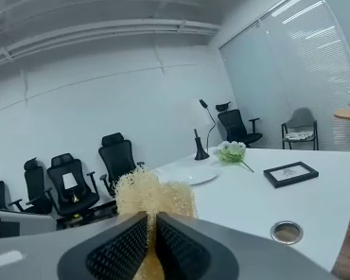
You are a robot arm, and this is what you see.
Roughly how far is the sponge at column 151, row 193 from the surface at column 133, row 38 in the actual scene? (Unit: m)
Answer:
roughly 2.977 meters
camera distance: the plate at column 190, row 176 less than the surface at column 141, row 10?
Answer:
yes
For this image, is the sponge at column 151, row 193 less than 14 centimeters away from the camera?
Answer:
yes
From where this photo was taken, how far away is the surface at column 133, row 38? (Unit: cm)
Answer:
roughly 226.4 centimeters
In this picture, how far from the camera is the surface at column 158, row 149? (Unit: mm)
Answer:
roughly 2401 millimeters
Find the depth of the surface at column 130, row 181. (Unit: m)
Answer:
roughly 0.120 meters
